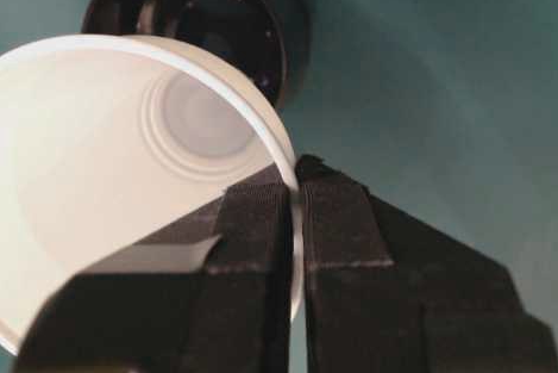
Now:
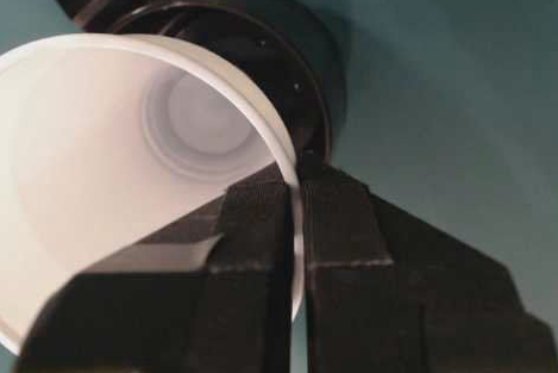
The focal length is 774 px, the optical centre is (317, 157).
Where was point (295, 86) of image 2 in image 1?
[267, 34]
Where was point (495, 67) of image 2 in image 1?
[438, 15]
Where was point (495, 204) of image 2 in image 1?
[445, 136]
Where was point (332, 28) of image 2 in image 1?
out of view
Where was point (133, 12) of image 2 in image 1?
out of view
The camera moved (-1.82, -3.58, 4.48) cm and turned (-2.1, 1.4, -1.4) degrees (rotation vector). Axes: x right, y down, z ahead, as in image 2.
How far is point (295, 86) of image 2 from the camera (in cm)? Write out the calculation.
Same point in image 1: (267, 34)
Lens distortion: small
Corrected for the turn = (267, 34) rotated by (2.1, -1.4, 1.4) degrees = (251, 3)
Parallax in y = 3 - 86 = -83 px
Pixels from centre = 3 - 157 = -154 px
Depth = (focal length · move down - pixels from centre · move ahead) / parallax = (774 · (-3.58) - (-154) · 4.48) / (-83) = (-2770.92 - (-689.92)) / (-83) = -2081 / (-83) = 25.1 cm
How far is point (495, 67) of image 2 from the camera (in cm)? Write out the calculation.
Same point in image 1: (438, 15)
Lens distortion: small
Corrected for the turn = (438, 15) rotated by (2.1, -1.4, 1.4) degrees = (423, -11)
Parallax in y = -11 - 67 = -78 px
Pixels from centre = -11 - 157 = -168 px
Depth = (focal length · move down - pixels from centre · move ahead) / parallax = (774 · (-3.58) - (-168) · 4.48) / (-78) = (-2770.92 - (-752.64)) / (-78) = -2018.28 / (-78) = 25.9 cm
